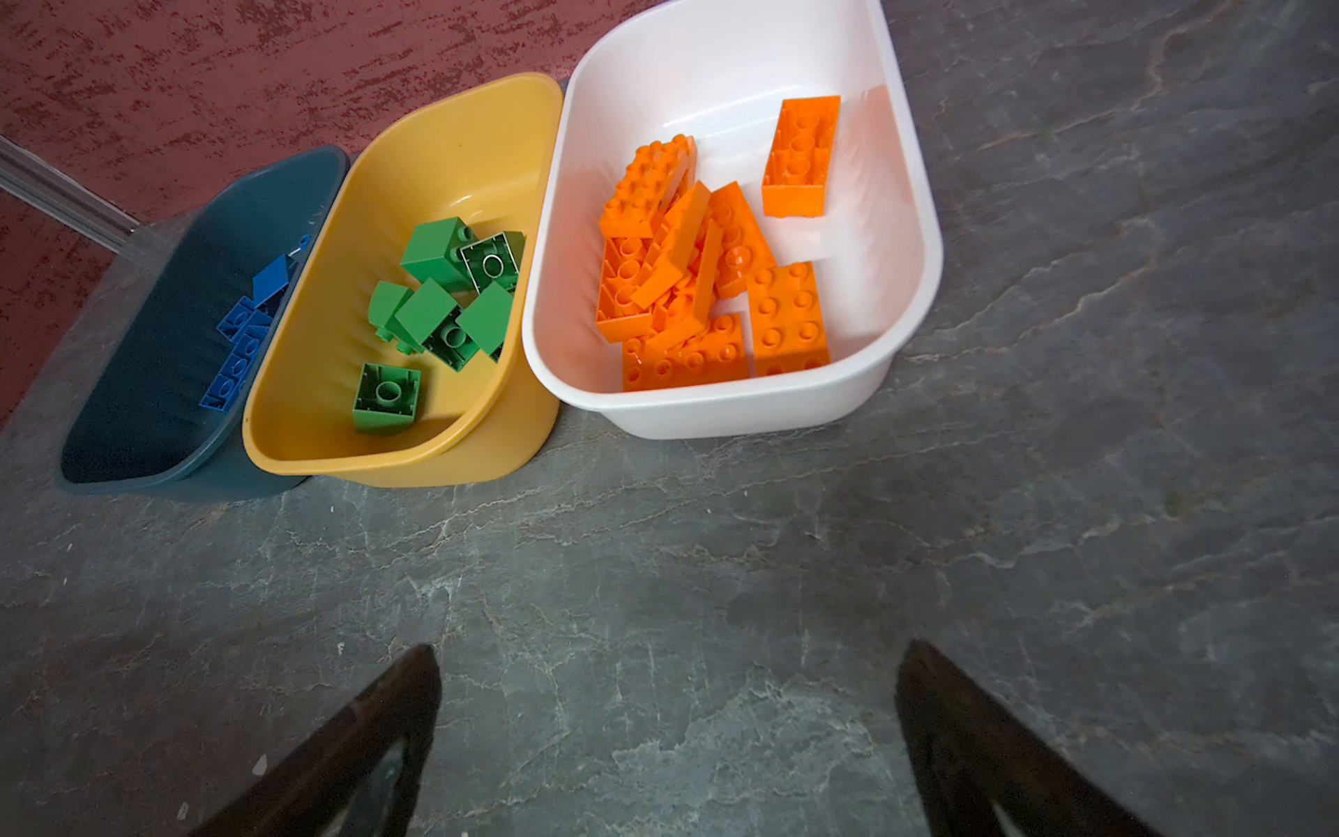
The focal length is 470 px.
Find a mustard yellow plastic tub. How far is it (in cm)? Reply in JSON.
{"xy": [462, 158], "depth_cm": 34.4}
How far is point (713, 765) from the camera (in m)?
0.175
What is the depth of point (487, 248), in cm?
29.7
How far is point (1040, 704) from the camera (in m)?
0.153
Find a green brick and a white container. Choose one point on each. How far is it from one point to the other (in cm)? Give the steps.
Green brick: pixel (388, 388), depth ≈ 28.6 cm
White container: pixel (699, 68), depth ≈ 29.5 cm
Offset across the image ≈ 26.7 cm
Depth offset = 29.5 - 28.6 = 0.9 cm
Distance = √(offset across the image² + depth offset²) = √(26.7² + 0.9²) = 26.7 cm
